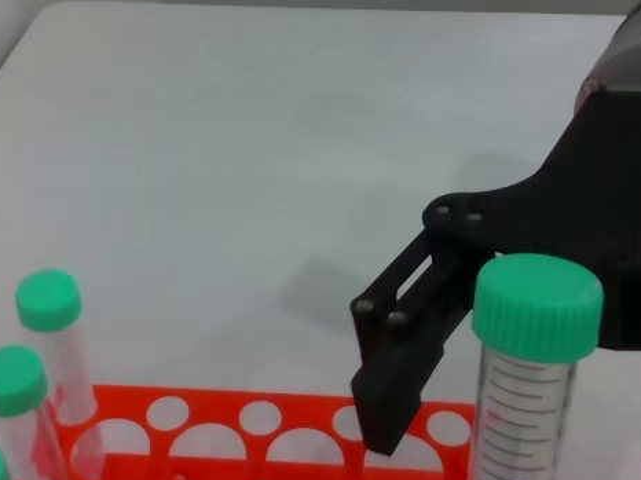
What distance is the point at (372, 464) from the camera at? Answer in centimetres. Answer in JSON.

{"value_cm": 40}

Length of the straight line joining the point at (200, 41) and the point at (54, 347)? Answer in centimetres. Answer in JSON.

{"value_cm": 48}

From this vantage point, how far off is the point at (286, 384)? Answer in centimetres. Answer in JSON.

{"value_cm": 44}

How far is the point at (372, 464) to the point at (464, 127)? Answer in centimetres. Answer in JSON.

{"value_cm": 31}

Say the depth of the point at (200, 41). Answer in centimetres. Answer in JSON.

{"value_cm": 72}

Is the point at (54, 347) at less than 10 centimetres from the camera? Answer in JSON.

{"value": false}

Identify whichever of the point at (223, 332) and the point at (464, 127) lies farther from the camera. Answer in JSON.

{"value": "point at (464, 127)"}

